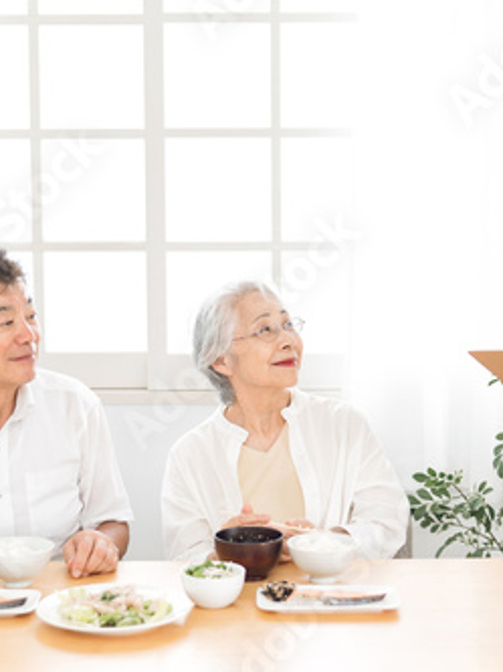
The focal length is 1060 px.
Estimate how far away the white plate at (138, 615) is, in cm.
174.7
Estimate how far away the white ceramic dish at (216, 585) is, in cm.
176.9
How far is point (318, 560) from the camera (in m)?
1.881
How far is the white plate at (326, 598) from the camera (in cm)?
176.0
